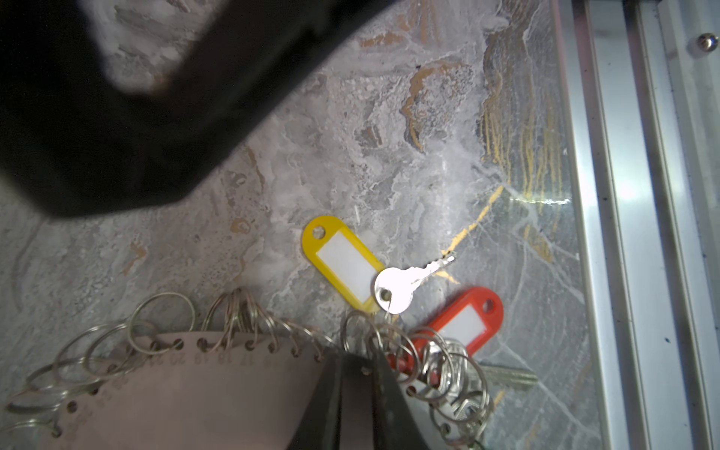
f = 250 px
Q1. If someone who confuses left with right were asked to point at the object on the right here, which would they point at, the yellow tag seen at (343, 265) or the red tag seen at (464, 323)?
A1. the yellow tag

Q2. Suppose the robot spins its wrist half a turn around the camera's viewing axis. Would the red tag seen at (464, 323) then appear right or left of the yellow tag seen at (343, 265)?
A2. left

